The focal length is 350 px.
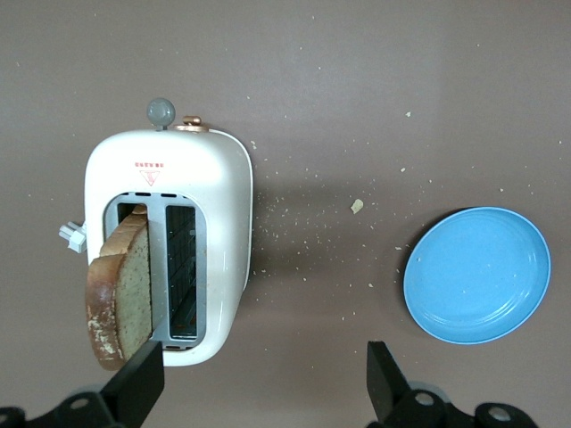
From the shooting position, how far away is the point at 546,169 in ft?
1.476

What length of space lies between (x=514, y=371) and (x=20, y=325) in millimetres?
736

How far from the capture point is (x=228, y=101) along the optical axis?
0.425 metres

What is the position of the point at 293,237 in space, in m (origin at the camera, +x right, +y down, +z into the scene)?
(0.006, 0.027, 0.467)

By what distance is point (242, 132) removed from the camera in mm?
434

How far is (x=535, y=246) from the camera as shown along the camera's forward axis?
459 mm

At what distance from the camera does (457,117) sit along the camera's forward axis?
1.419ft

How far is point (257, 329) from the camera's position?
1.638 ft

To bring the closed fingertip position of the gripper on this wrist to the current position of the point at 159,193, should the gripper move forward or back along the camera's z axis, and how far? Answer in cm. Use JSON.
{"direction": "forward", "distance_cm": 12.4}

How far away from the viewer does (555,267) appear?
482 millimetres

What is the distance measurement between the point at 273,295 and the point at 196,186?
0.247m

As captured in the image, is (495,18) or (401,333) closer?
(495,18)

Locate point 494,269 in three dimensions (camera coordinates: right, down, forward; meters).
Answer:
(0.286, 0.072, 0.476)

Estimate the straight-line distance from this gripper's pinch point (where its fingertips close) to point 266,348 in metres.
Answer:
0.367

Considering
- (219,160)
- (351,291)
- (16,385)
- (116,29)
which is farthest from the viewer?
(16,385)

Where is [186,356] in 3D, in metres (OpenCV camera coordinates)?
(-0.096, 0.130, 0.323)

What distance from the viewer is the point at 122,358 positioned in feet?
0.827

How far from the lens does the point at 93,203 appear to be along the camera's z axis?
29.0 centimetres

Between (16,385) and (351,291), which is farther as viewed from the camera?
(16,385)

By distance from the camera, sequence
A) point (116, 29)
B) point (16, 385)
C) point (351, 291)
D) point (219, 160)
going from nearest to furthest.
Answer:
point (219, 160) → point (116, 29) → point (351, 291) → point (16, 385)

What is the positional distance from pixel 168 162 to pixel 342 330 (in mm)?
350

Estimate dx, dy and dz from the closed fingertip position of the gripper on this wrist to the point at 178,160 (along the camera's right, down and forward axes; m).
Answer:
(-0.079, -0.110, 0.118)

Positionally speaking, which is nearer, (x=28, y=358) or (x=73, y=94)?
(x=73, y=94)

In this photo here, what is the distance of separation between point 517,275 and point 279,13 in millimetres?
465

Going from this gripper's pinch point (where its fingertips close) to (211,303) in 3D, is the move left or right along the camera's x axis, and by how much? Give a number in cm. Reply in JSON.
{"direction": "left", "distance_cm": 5.9}

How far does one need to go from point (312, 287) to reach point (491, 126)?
31.4 centimetres

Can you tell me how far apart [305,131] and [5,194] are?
15.75 inches
